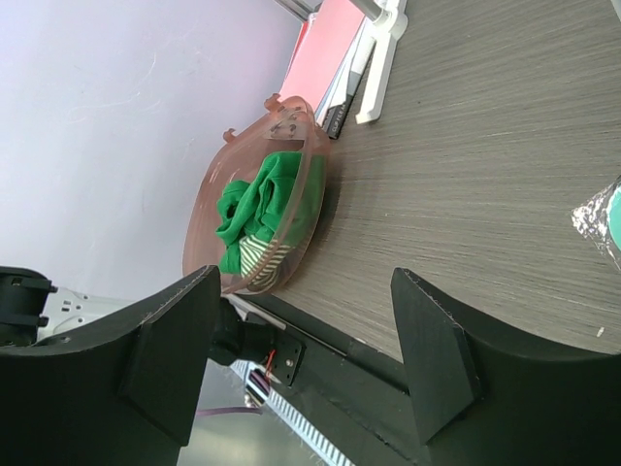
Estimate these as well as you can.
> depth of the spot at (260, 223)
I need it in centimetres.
About 62 centimetres
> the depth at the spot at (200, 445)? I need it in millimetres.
About 749 millimetres
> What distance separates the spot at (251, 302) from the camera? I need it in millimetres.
About 769 millimetres
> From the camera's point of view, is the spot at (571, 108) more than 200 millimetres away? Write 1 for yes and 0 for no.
1
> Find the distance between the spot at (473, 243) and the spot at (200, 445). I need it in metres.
About 0.66 metres
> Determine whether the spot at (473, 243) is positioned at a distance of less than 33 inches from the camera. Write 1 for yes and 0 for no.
1
